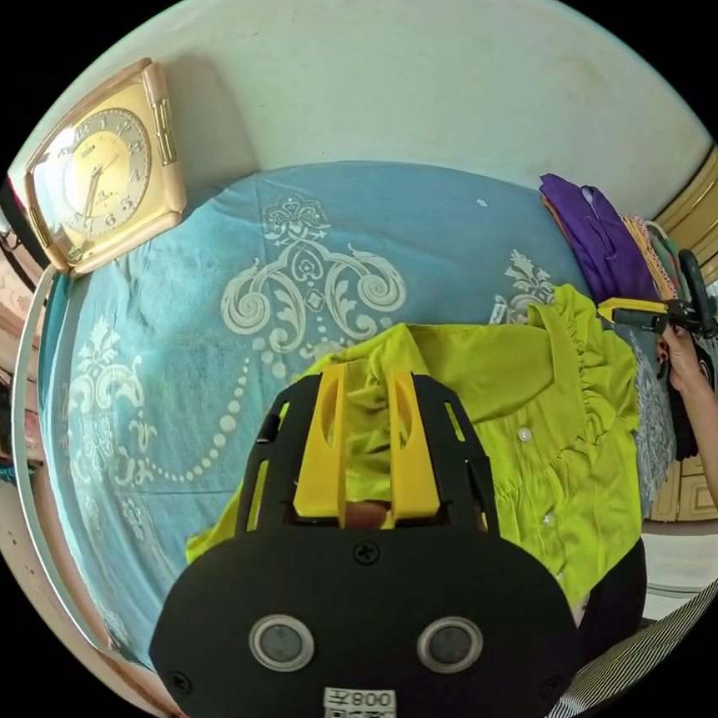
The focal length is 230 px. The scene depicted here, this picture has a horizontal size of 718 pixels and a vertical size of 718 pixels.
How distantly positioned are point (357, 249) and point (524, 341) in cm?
32.3

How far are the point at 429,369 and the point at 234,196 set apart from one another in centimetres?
53.4

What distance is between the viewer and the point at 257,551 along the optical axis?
0.141 feet

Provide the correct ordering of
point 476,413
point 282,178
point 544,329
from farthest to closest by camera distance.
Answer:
point 282,178 → point 544,329 → point 476,413

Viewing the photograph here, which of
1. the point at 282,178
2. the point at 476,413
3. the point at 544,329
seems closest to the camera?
the point at 476,413

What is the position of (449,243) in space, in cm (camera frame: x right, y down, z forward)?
(16.8, -22.1, 39.9)

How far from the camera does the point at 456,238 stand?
0.41 m

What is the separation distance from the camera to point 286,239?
1.224ft

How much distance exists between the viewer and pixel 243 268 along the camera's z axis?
350 millimetres

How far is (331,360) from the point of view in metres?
0.29

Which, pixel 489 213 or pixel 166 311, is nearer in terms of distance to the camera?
pixel 166 311

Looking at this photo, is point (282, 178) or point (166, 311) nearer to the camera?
point (166, 311)

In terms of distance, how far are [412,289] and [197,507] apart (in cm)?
45.0

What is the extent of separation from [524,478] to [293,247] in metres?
0.52

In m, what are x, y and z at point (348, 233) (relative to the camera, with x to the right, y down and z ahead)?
(-0.019, -0.224, 0.387)

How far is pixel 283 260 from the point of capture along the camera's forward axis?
359 mm

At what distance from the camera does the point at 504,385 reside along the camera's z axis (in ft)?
1.03

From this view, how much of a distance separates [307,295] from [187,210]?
391 mm

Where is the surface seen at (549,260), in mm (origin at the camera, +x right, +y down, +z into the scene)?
(454, -249, 426)

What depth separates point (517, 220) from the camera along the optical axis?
1.502 feet

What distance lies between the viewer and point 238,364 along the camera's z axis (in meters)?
0.30

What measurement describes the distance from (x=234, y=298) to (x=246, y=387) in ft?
0.47

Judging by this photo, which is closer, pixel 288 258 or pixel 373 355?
pixel 373 355
